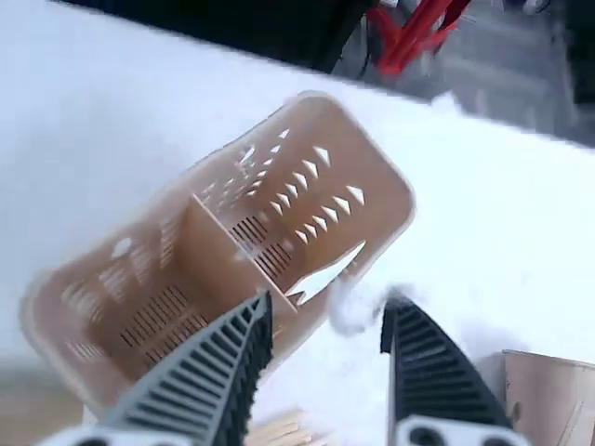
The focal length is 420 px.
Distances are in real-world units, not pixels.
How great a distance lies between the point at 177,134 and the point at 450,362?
291mm

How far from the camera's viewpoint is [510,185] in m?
0.44

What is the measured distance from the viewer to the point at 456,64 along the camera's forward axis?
5.139 feet

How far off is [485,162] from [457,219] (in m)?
0.08

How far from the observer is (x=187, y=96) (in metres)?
0.35

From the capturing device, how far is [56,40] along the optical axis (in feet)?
1.06

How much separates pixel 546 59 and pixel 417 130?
173.8cm

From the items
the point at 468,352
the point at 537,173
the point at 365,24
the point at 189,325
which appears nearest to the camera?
the point at 189,325

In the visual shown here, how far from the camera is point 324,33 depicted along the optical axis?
636 mm

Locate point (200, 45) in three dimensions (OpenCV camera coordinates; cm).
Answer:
(-8.5, -15.4, 36.6)

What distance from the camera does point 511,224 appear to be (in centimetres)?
42.8

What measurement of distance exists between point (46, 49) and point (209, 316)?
0.777 feet

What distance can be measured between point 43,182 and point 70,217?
1.22 inches

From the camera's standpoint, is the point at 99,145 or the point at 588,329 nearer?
the point at 99,145

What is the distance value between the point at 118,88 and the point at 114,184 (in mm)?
80

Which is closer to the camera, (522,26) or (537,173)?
(537,173)

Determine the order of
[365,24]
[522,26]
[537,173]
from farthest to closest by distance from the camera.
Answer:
1. [522,26]
2. [365,24]
3. [537,173]

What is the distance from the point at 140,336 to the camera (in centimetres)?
28.3

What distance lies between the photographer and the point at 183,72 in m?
0.35

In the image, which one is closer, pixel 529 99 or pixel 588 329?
pixel 588 329

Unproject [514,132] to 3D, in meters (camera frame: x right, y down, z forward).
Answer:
(0.241, -0.102, 0.470)

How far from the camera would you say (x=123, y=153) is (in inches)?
12.43

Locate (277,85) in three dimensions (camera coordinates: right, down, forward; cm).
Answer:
(-1.9, -12.5, 38.0)
